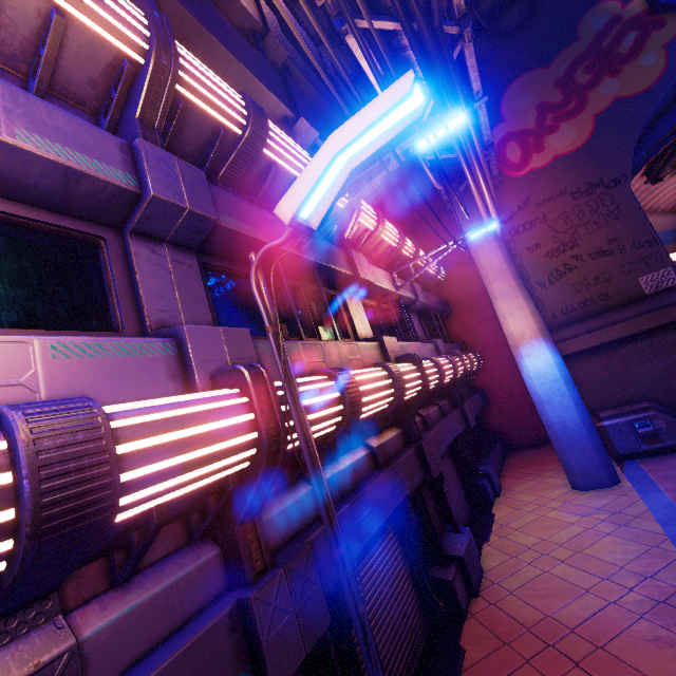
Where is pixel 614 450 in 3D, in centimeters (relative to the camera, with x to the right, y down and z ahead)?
(848, 345, 1038)

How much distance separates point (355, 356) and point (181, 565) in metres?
4.21

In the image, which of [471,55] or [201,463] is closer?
[201,463]

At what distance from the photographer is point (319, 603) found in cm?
336

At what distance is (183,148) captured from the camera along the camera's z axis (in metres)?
4.98

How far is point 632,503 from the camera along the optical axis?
7.97m

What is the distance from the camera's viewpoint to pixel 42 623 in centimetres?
214

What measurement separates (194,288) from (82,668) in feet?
11.4

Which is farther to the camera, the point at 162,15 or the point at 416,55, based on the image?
the point at 416,55

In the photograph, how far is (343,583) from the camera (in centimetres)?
255

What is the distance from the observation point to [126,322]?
3.52 meters

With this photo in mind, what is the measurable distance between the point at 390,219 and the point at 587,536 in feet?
43.2

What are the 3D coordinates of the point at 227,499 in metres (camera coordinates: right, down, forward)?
(-0.97, 1.42, 2.98)

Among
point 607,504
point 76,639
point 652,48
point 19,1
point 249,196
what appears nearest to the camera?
point 76,639

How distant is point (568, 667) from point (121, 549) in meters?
5.90

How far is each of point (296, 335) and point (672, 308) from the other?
40.9ft

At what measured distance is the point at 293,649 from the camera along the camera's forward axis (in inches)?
116

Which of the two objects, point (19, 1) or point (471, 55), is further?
point (471, 55)

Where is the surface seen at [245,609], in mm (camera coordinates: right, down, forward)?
(-770, 2266, 2816)

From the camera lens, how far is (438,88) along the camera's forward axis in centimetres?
685

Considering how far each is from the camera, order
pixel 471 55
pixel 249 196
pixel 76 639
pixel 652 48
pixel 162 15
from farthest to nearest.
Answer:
1. pixel 652 48
2. pixel 471 55
3. pixel 249 196
4. pixel 162 15
5. pixel 76 639

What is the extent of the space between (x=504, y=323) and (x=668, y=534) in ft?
21.5

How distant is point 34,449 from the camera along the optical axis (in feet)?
5.43
